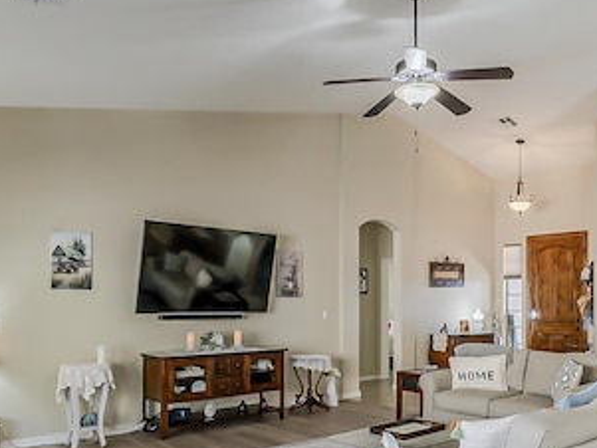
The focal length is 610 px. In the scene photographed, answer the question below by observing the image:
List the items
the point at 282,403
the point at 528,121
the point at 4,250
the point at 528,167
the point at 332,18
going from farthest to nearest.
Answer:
the point at 528,167 > the point at 528,121 > the point at 282,403 > the point at 4,250 > the point at 332,18

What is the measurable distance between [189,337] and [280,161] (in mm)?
2393

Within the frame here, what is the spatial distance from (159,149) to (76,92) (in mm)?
1137

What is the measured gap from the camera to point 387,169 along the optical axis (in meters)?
8.55

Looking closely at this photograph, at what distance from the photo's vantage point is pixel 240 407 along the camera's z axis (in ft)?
21.6

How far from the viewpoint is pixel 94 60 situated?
493 cm

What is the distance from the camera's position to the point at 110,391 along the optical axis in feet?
19.7

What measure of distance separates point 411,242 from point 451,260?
1043 mm

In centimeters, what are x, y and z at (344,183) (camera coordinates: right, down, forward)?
(61, -49, 798)

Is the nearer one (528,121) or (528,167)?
(528,121)

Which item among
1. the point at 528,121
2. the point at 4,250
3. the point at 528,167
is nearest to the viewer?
the point at 4,250

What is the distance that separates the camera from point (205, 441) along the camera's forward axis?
566cm

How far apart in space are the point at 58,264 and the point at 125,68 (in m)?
1.97

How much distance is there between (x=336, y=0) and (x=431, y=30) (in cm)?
116

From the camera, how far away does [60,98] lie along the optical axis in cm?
574

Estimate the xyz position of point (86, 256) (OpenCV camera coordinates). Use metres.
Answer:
(-2.01, 0.34, 6.04)

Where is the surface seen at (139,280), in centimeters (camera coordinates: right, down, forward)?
(-156, 58, 619)

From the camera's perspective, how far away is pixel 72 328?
5.90 m

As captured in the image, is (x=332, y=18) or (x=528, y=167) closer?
(x=332, y=18)

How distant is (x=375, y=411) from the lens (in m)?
6.96

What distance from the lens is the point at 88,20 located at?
14.0 feet

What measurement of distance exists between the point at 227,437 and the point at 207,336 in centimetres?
121
